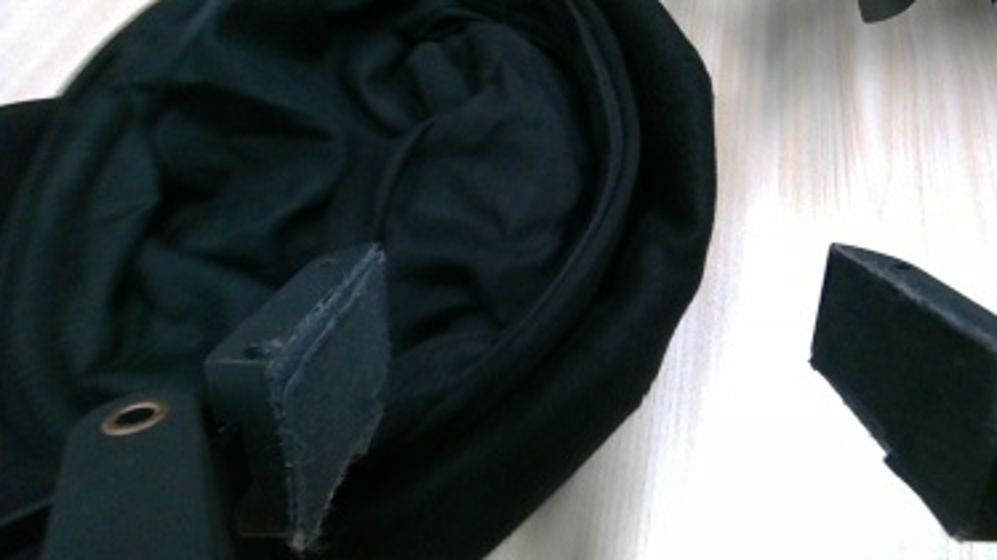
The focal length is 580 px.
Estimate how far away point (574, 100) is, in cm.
18.6
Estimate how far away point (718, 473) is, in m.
0.179
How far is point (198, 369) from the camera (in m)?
0.166
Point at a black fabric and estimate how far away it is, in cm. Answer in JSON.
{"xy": [409, 86], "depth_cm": 20.9}
